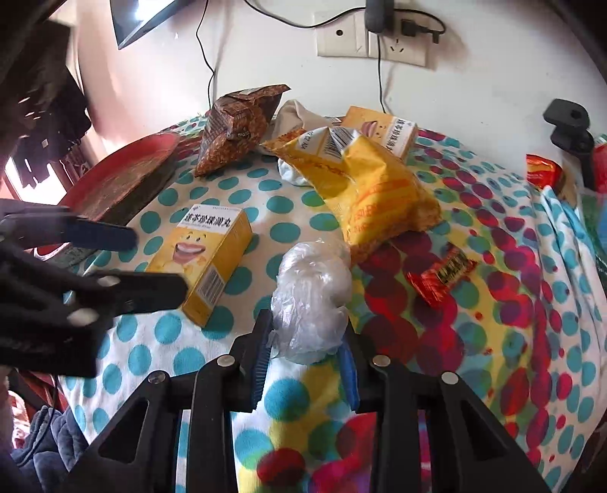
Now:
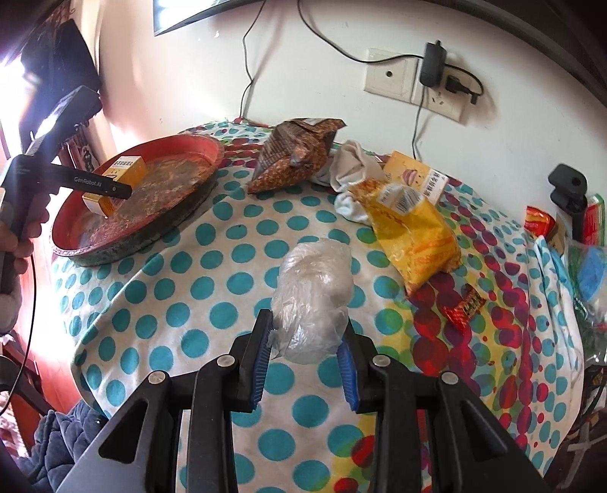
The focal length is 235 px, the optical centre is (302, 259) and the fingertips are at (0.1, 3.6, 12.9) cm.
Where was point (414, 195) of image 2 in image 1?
[346, 134]
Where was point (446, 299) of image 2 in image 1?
[418, 264]
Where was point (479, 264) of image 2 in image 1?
[469, 220]
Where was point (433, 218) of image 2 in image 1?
[372, 156]
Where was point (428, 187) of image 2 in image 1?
[392, 137]
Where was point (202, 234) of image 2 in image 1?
[147, 223]
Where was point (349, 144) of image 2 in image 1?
[288, 105]
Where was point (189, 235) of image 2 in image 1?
[135, 225]
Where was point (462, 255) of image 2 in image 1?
[442, 210]
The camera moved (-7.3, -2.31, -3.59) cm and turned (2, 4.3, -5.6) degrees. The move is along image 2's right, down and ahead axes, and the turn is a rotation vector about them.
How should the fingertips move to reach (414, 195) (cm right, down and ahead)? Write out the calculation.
In image 1: (346, 134)
Lens distortion: too large to triangulate
Depth by eye ~ 18.8 cm
Right of the camera ~ 10.1 cm
Down from the camera ~ -5.7 cm
From the fingertips = (right, down, depth) - fingertips = (10.1, -5.7, 18.8) - (0.1, 3.6, 12.9) = (10.0, -9.3, 5.9) cm
If I closed now, would that point be between the fingertips? no
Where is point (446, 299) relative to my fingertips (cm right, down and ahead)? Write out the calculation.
In image 1: (418, 264)
Lens distortion: too large to triangulate
Depth by eye ~ 20.5 cm
Right of the camera ~ 14.8 cm
Down from the camera ~ 4.1 cm
From the fingertips = (right, down, depth) - fingertips = (14.8, 4.1, 20.5) - (0.1, 3.6, 12.9) = (14.7, 0.5, 7.6) cm
If I closed now, would that point be between the fingertips? no
